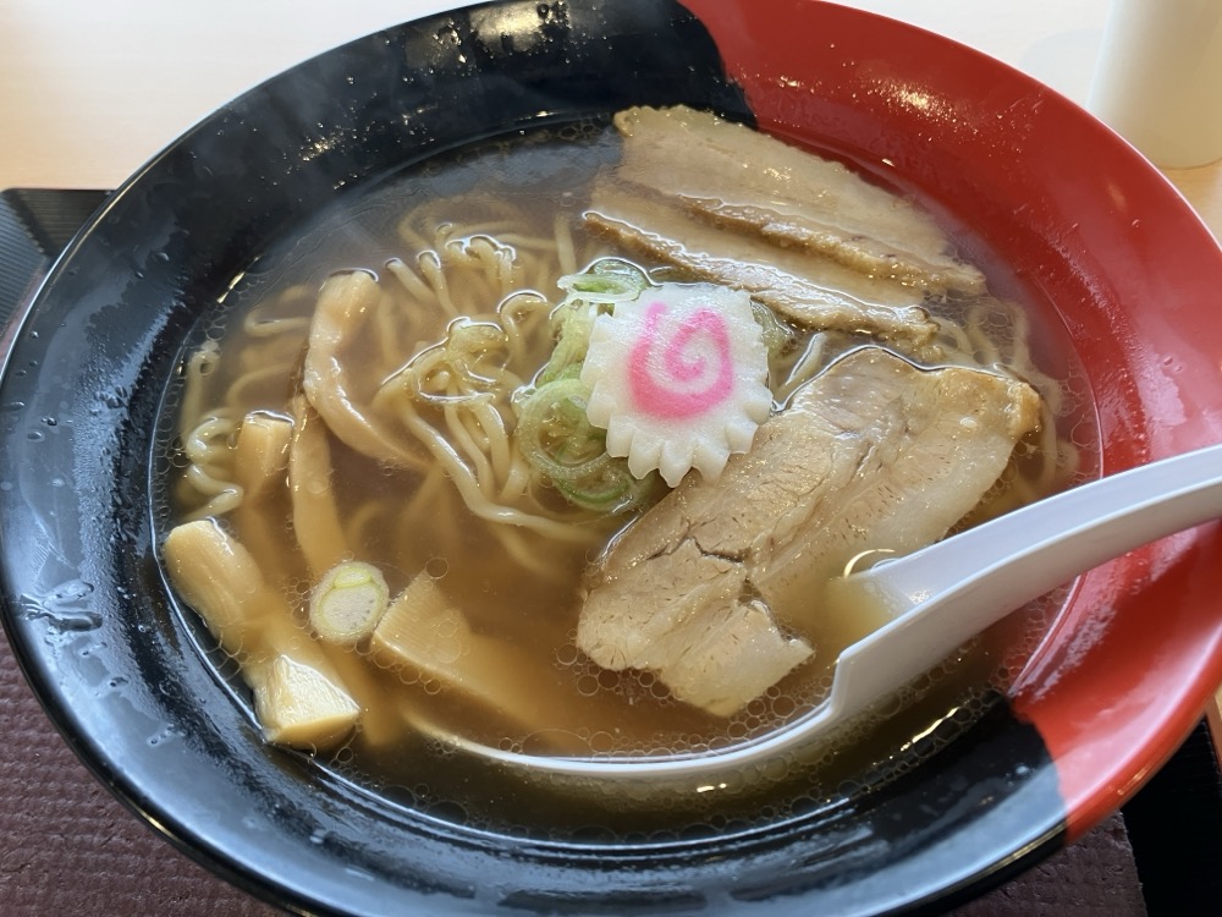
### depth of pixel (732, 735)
It's 195 millimeters away.

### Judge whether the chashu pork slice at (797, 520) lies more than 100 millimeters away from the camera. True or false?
True

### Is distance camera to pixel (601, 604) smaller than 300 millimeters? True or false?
True

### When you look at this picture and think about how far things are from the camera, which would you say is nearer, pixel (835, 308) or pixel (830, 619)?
Pixel (830, 619), it seems.

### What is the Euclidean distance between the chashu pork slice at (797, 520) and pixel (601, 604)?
Roughly 37 millimeters in a straight line.

